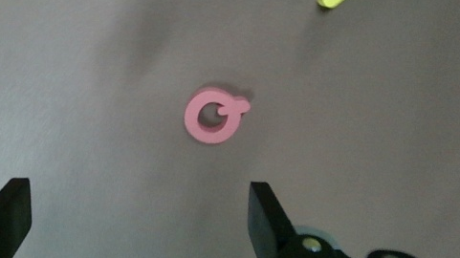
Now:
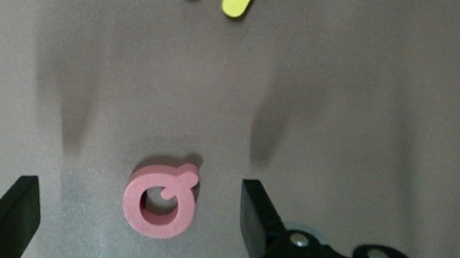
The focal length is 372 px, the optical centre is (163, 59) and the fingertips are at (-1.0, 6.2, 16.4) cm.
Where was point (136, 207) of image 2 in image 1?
[196, 113]
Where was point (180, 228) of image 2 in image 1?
[221, 139]
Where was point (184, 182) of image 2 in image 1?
[238, 107]
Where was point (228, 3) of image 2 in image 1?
out of view
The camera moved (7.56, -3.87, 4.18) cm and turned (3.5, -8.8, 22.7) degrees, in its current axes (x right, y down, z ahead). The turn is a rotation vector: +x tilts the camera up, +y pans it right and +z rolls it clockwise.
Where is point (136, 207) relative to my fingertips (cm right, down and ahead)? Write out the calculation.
In image 1: (196, 113)
Lens distortion: small
Without the rotation = (196, 113) rotated by (-3.5, 8.8, -22.7) degrees = (278, 109)
Disparity in x = 278 - 136 = 142 px
Pixels from centre = 278 - 163 = 115 px
Depth = (focal length * move right - pixels from centre * move ahead) / disparity = (372 * 7.56 - 115 * 4.18) / 142 = (2812.32 - 480.7) / 142 = 2331.62 / 142 = 16.4 cm
Right of the camera = (x - centre x) * depth / focal length = (136 - 163) * 16.4 / 372 = -1.2 cm
Down from the camera = (y - centre y) * depth / focal length = (207 - 59) * 16.4 / 372 = 6.5 cm
From the fingertips = (right, down, depth) - fingertips = (-1.2, 6.5, 16.4) - (-1.0, 6.2, 16.4) = (-0.2, 0.3, 0.0) cm
If I closed now, would that point be between the fingertips? yes
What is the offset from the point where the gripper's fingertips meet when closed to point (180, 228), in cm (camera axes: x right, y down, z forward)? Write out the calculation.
In image 1: (221, 139)
Lens distortion: small
Without the rotation = (221, 139) rotated by (-3.5, 8.8, -22.7) degrees = (314, 125)
Disparity in x = 314 - 180 = 134 px
Pixels from centre = 314 - 163 = 151 px
Depth = (focal length * move right - pixels from centre * move ahead) / disparity = (372 * 7.56 - 151 * 4.18) / 134 = (2812.32 - 631.18) / 134 = 2181.14 / 134 = 16.3 cm
Right of the camera = (x - centre x) * depth / focal length = (180 - 163) * 16.3 / 372 = 0.7 cm
Down from the camera = (y - centre y) * depth / focal length = (228 - 59) * 16.3 / 372 = 7.4 cm
From the fingertips = (right, down, depth) - fingertips = (0.7, 7.4, 16.3) - (-1.0, 6.2, 16.4) = (1.7, 1.2, -0.1) cm
If I closed now, would that point be between the fingertips? maybe
